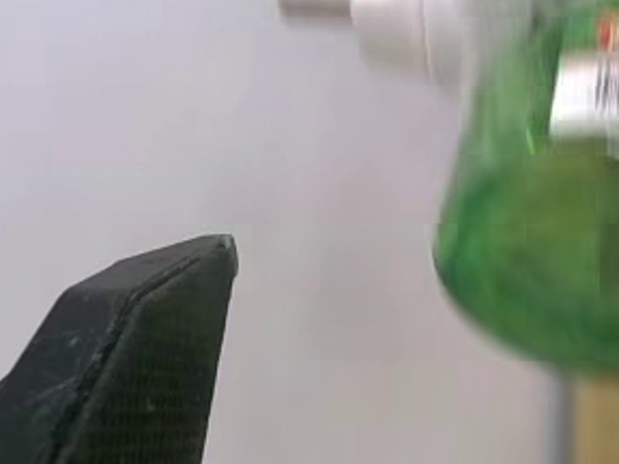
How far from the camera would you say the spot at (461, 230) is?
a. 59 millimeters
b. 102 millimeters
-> b. 102 millimeters
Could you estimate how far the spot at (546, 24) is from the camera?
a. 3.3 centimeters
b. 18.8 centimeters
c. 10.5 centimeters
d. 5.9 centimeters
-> c. 10.5 centimeters
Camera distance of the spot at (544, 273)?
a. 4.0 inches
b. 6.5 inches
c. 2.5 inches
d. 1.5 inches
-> a. 4.0 inches
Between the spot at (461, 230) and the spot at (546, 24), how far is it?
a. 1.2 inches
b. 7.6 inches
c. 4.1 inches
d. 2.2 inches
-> a. 1.2 inches
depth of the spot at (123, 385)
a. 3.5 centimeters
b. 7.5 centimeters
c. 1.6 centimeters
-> b. 7.5 centimeters
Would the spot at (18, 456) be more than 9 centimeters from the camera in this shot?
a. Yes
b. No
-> b. No
